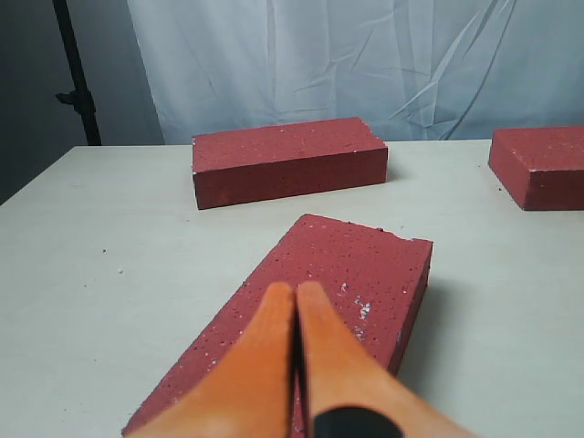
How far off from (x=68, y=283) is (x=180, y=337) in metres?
0.144

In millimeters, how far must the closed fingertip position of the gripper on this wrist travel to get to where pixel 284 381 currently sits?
47

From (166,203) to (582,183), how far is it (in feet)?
1.538

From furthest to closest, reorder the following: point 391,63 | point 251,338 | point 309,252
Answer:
point 391,63, point 309,252, point 251,338

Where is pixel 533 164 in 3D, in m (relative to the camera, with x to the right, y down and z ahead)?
(0.260, -0.036, 0.485)

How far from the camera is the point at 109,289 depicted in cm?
42.1

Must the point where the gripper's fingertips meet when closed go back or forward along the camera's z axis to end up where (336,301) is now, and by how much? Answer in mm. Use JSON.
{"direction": "forward", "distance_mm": 201}

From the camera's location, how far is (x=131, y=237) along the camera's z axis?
49.5 centimetres

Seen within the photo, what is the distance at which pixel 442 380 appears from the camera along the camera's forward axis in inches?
12.50

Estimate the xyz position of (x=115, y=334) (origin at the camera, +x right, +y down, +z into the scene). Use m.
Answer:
(-0.144, 0.112, 0.373)

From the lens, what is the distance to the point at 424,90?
2.281ft

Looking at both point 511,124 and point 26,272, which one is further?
point 511,124

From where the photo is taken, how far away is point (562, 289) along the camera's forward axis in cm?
39.1

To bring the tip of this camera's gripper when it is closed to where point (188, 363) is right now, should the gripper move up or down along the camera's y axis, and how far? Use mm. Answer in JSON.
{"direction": "down", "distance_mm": 69}

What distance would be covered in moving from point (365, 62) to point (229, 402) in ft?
2.201

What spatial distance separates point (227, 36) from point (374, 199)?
1.140 feet

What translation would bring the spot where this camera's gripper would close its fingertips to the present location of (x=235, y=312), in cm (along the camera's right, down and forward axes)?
(-4.0, 4.7, 19.4)

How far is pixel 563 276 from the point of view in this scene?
1.327 feet

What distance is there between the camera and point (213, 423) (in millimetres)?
60

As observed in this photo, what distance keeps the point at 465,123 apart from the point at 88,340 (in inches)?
23.93

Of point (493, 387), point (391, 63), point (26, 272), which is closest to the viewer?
point (493, 387)

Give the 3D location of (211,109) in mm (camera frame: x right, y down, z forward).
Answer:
(-131, -149, 745)

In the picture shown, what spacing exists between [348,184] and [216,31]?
32.3 cm

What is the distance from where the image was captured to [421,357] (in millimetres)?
336

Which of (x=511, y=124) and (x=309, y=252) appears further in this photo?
(x=511, y=124)

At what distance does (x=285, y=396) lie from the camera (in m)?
0.069

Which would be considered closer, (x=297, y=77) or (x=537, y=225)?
(x=537, y=225)
